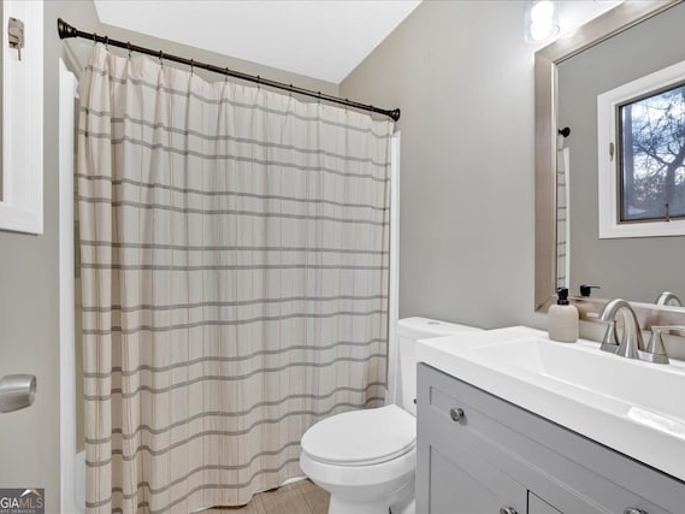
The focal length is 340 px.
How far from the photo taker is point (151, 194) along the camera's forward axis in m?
1.50

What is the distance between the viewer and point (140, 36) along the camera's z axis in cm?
216

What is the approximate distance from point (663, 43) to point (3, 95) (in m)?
1.79

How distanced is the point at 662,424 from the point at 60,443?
188 cm

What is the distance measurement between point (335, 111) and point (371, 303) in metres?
1.13

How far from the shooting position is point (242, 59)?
241cm

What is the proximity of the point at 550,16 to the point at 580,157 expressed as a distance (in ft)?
1.76

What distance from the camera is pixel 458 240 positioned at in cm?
162

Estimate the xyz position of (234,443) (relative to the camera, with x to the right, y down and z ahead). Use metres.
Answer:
(-0.52, 0.90, 1.65)

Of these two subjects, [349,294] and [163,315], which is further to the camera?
[349,294]

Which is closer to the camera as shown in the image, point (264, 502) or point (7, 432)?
point (7, 432)

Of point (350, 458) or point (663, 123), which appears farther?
point (350, 458)

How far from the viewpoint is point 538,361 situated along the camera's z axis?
1113 mm

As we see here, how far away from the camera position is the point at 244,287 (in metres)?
1.67

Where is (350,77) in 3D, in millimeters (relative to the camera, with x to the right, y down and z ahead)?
(67, -1354, 2562)

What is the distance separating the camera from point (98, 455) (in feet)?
4.55

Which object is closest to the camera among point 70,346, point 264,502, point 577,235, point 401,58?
point 577,235

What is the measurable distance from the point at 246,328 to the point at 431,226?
3.55 feet

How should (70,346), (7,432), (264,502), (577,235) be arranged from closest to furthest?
1. (7,432)
2. (577,235)
3. (70,346)
4. (264,502)

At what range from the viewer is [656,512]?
1.78ft

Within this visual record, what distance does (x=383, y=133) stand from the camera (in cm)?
205

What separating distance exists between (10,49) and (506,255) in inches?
67.0

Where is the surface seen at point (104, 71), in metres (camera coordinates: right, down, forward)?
(-0.96, -0.75, 1.40)
